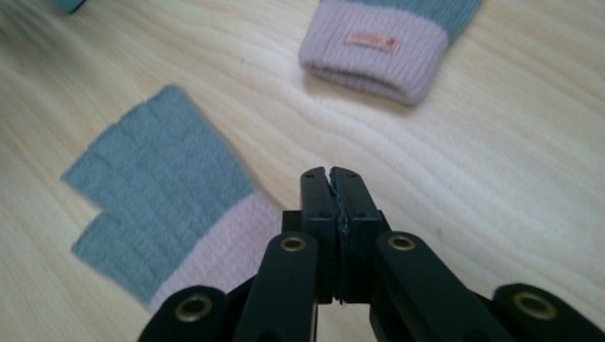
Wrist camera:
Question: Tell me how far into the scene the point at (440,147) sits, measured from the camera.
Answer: 18.0 centimetres

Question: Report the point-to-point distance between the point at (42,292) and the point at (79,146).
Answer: 9.4 centimetres

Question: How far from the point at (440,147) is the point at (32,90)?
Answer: 29.1 centimetres

